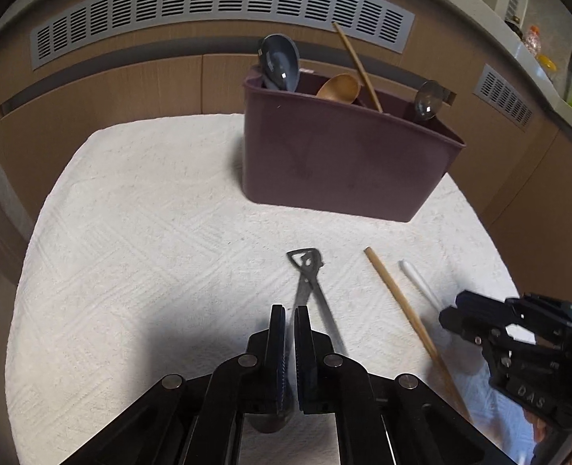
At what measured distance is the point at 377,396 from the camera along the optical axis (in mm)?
61

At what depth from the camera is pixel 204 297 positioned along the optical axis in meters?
0.151

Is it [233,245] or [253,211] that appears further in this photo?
[253,211]

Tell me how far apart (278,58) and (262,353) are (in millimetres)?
210

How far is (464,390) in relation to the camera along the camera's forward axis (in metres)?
0.126

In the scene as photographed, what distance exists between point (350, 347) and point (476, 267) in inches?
7.35

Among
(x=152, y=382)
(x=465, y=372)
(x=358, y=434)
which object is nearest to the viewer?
(x=358, y=434)

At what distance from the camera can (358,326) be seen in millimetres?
156

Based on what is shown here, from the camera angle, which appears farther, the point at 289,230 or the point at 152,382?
the point at 289,230

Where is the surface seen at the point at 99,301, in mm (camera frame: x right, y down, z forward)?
(-133, 46, 131)

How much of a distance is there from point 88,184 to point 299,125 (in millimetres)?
221

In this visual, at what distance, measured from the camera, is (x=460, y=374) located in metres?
0.135

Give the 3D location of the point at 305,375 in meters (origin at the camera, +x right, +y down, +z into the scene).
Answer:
(0.006, 0.047, 0.071)

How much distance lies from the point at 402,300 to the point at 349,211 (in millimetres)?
93

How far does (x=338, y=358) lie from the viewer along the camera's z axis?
0.243ft

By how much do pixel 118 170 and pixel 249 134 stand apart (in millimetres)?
163

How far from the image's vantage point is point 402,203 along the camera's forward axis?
21.1 cm

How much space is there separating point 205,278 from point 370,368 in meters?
0.128

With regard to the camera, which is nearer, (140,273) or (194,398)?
(194,398)

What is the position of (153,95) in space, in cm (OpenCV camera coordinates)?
(-19.2, -20.3, 27.8)

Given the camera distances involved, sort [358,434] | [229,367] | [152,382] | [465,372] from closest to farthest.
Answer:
[358,434]
[229,367]
[152,382]
[465,372]

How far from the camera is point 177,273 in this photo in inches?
6.22

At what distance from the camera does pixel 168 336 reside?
0.426 feet
